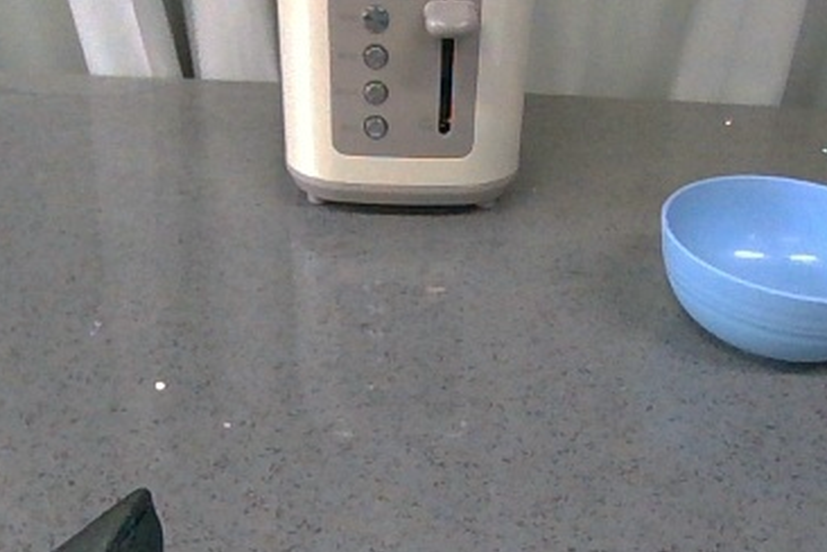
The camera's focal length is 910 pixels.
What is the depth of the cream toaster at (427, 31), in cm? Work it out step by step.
Actual span ≈ 14.1 cm
Edges: (281, 31), (527, 31)
Span in the image = 527 - 281 = 246 px
Depth = focal length × actual span / span in the image = 910 × 14.1 / 246 = 52.2 cm
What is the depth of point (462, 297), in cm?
49.5
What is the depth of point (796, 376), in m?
0.440
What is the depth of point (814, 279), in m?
0.496
